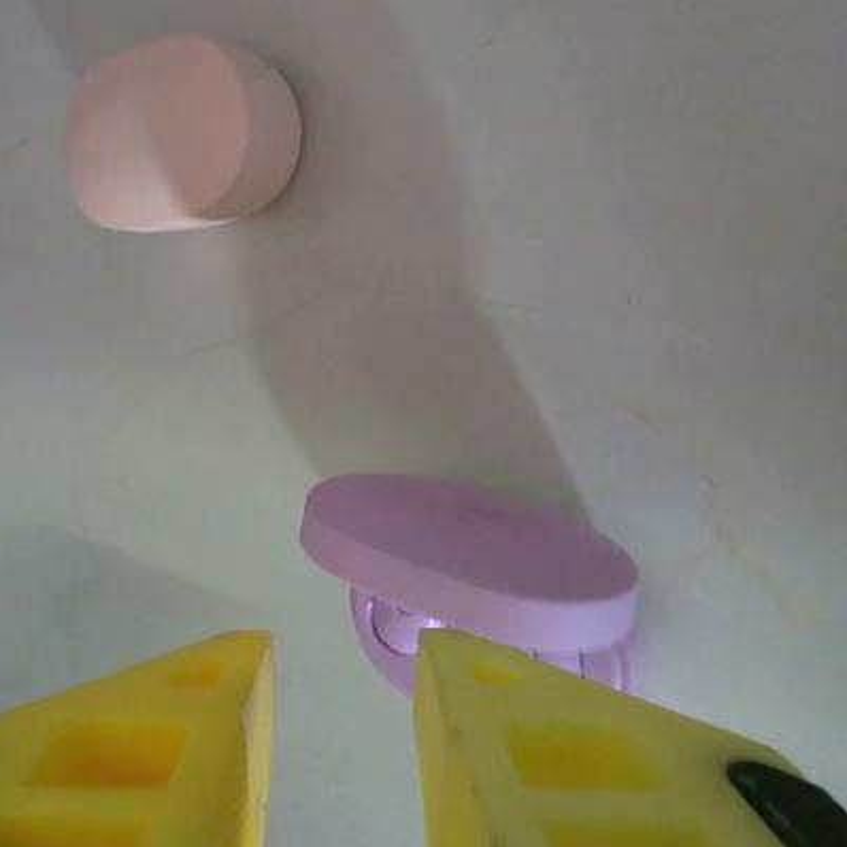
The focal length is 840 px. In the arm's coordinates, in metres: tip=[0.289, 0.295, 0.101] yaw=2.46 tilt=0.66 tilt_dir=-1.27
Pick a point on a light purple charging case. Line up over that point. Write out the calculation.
Light purple charging case: at (430, 552)
Where the gripper would land: (483, 570)
Error right in the picture: about -0.009 m
Error up in the picture: about 0.000 m
Picture right, in the arm's axes = (cos(yaw), sin(yaw)) = (cos(2.46), sin(2.46)) = (-0.777, 0.630)
Picture up, in the arm's axes = (-sin(yaw), cos(yaw)) = (-0.630, -0.777)
Move = error right * picture right + error up * picture up = -0.009 * (-0.777, 0.630) + 0.000 * (-0.630, -0.777) = (0.007, -0.006) m
Target = tip + move = (0.289, 0.295) + (0.007, -0.006) = (0.296, 0.289) m
Distance to move = sqrt(0.007^2 + (-0.006)^2) = 0.009 m
Lined up before moving (within 0.02 m)? 0.009 < 0.02, so yes
